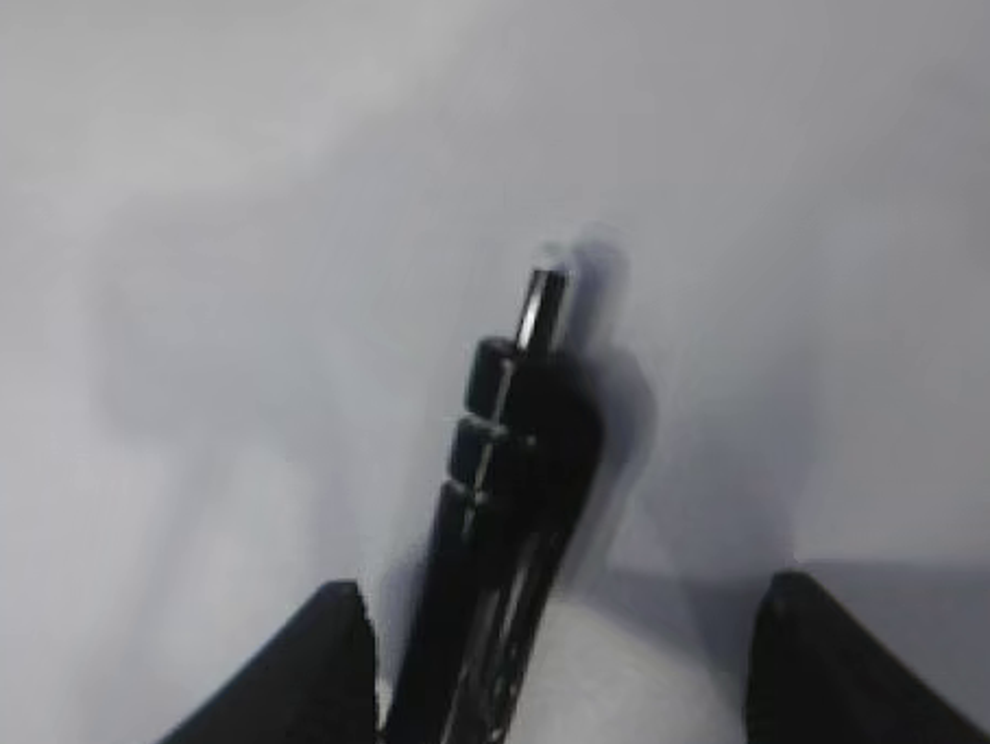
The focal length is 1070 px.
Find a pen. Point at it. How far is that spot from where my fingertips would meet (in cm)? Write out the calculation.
Where the fingertips would meet: at (558, 609), depth ~ 12.1 cm
Pen: at (528, 439), depth ~ 11.4 cm
Forward = object depth - fingertip depth = 11.4 - 12.1 = -0.7 cm
Right of the fingertips ~ -0.3 cm
Down from the fingertips ~ -2.0 cm
Total distance = sqrt(forward**2 + right**2 + down**2) = sqrt((-0.7)**2 + (-0.3)**2 + (-2.0)**2) = 2.1 cm
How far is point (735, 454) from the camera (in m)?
0.12
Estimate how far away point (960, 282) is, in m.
0.11
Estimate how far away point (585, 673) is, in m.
0.13
